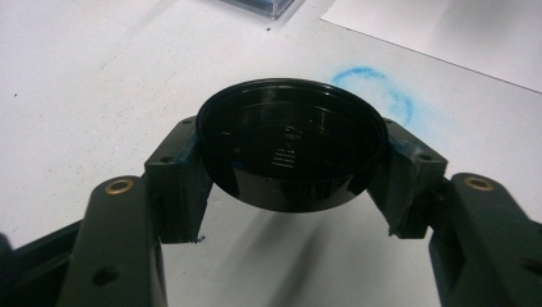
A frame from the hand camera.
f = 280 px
**Question:** How about the round black cap at x=290, y=145, does it exceed 1 inch across?
1. Yes
2. No
**Answer:** 1. Yes

